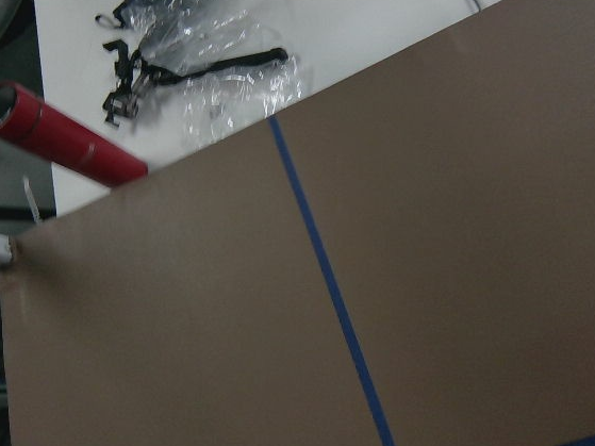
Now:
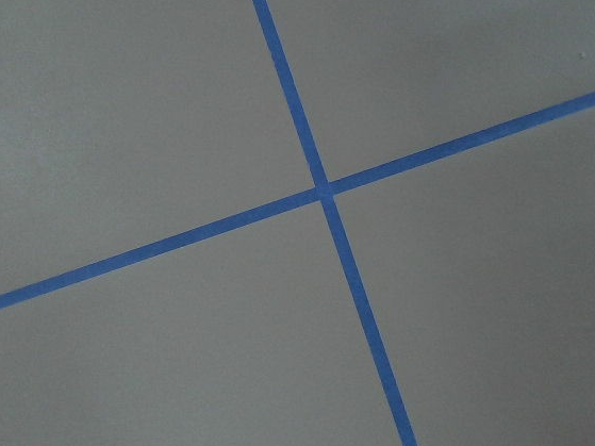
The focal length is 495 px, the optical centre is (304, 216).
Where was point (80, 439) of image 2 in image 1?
out of view
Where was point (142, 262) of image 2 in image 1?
out of view
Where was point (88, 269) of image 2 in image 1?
out of view
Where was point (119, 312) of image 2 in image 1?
out of view
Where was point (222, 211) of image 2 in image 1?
out of view
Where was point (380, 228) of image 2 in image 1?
out of view
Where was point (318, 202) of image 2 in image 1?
out of view
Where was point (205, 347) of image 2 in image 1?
out of view
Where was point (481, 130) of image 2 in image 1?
out of view
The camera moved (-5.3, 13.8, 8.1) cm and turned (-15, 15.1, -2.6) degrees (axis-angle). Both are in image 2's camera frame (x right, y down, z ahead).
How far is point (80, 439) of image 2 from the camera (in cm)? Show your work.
Same point in image 1: out of view, so can't triangulate
Depth by eye ≈ 37.3 cm
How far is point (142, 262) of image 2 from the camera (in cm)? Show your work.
Same point in image 1: out of view, so can't triangulate
Depth by eye ≈ 37.5 cm
